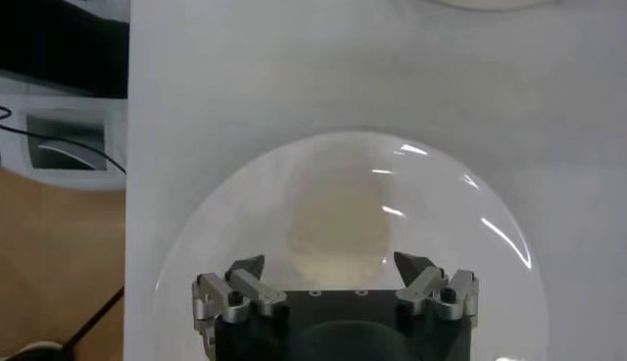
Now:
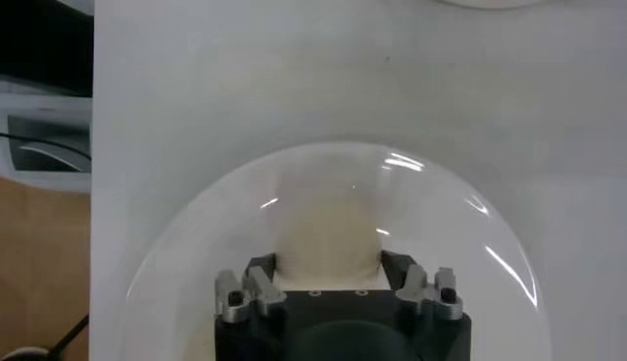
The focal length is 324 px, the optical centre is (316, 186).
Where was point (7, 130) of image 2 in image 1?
[26, 130]
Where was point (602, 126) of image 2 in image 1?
[592, 116]
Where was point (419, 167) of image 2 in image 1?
[424, 154]
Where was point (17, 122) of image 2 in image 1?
[35, 121]
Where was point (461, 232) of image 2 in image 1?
[463, 214]
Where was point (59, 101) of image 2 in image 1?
[74, 101]
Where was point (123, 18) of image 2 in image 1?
[154, 20]
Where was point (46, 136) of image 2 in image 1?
[62, 135]
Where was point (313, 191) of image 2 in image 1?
[327, 177]
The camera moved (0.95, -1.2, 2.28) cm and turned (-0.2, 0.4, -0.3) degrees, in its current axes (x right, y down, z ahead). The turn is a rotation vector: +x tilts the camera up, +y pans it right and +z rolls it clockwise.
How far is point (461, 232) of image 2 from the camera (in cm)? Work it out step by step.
Match in image 1: (463, 214)
Lens distortion: small
Corrected for the turn = (463, 214) rotated by (0.2, -0.4, 0.3) degrees = (460, 214)
Parallax in y = 214 - 232 = -18 px
Pixels from centre = 214 - 186 = 28 px
Depth = (focal length * move down - pixels from centre * move ahead) / parallax = (324 * (-1.2) - 28 * 2.28) / (-18) = (-388.8 - 63.84) / (-18) = -452.64 / (-18) = 25.1 cm
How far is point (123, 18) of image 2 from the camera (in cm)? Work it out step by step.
Match in image 1: (154, 20)
Lens distortion: small
Corrected for the turn = (154, 20) rotated by (0.2, -0.4, 0.3) degrees = (152, 17)
Parallax in x = 152 - 123 = 29 px
Pixels from centre = 152 - 316 = -164 px
Depth = (focal length * move right - pixels from centre * move ahead) / parallax = (324 * 0.95 - (-164) * 2.28) / 29 = (307.8 - (-373.92)) / 29 = 681.72 / 29 = 23.5 cm
